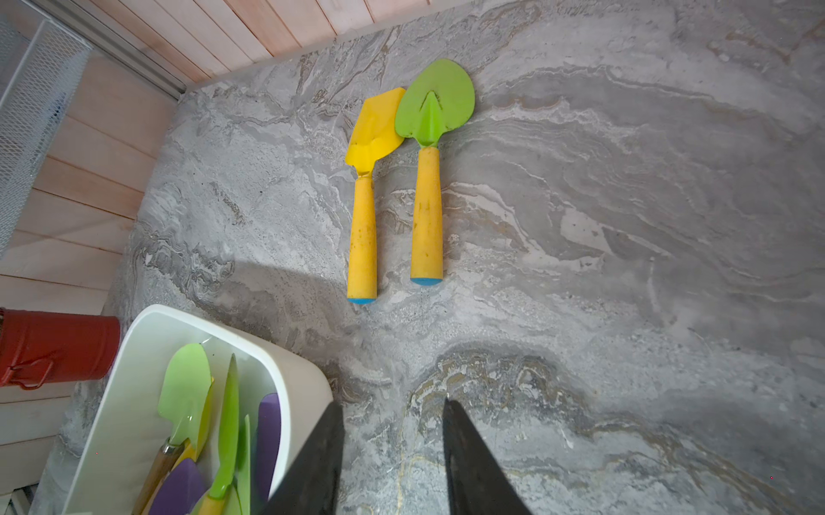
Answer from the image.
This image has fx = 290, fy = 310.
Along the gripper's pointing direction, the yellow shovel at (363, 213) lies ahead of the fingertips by 0.171 m.
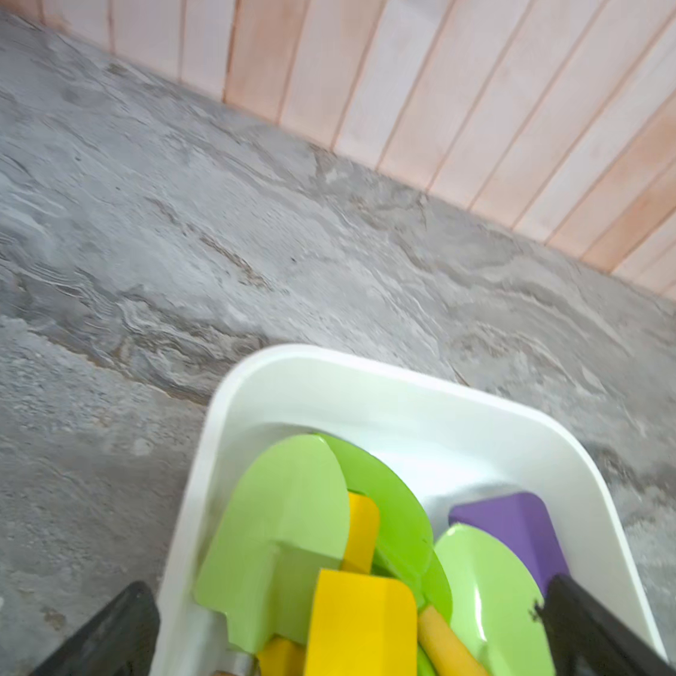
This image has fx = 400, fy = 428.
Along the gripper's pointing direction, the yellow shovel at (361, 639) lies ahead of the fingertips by 0.043 m.
